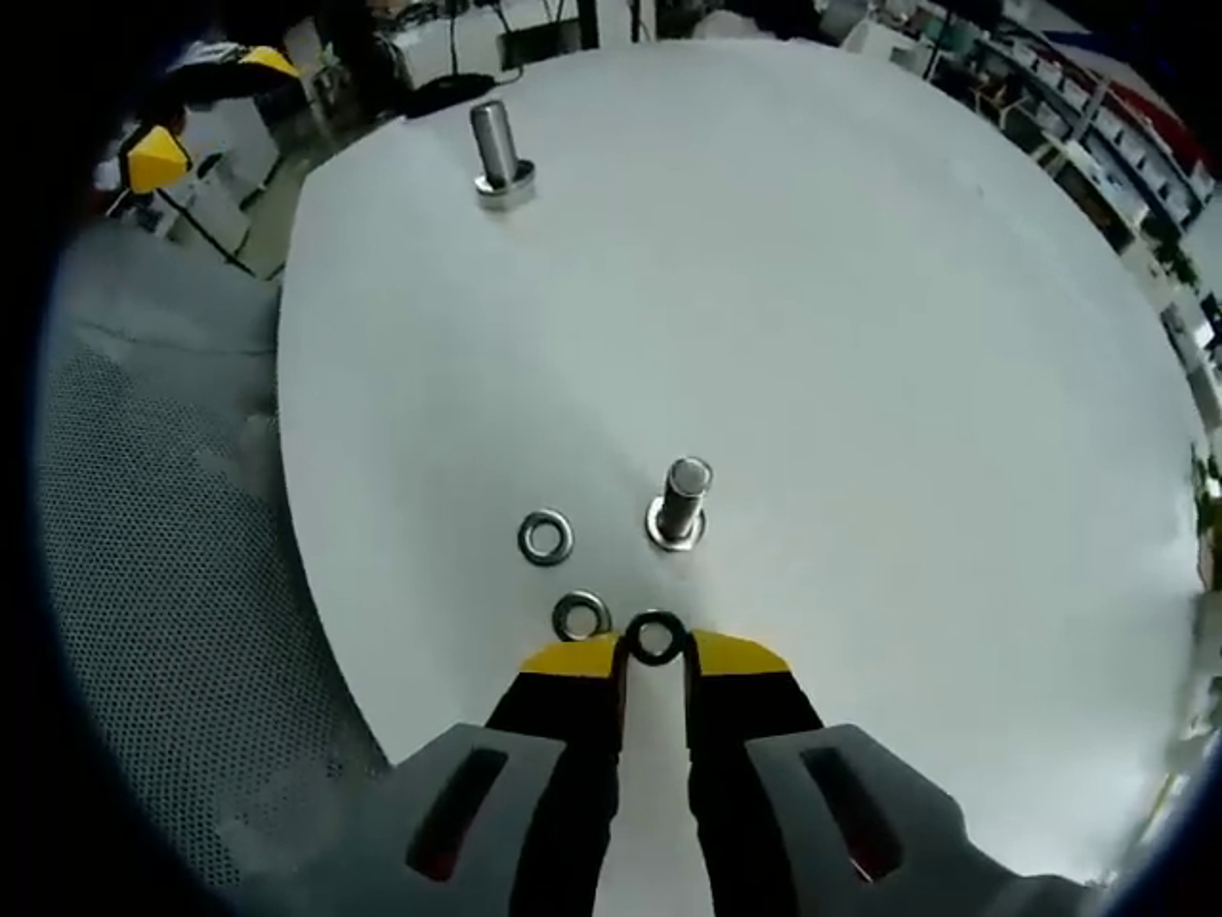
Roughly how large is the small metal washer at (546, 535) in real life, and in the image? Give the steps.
Real span ≈ 2.0 cm
Edge pixels: (546, 509), (546, 566)
Span in pixels = 566 - 509 = 57 px
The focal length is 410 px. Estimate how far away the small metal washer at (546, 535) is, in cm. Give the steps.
Distance from the camera = focal length · real span / span in pixels = 410 · 2.0 / 57 = 14.4 cm
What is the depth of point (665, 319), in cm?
16.5
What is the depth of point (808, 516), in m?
0.14
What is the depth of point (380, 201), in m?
0.22
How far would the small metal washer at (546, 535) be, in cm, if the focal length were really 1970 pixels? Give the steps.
Distance from the camera = focal length · real span / span in pixels = 1970 · 2.0 / 57 = 69.1 cm
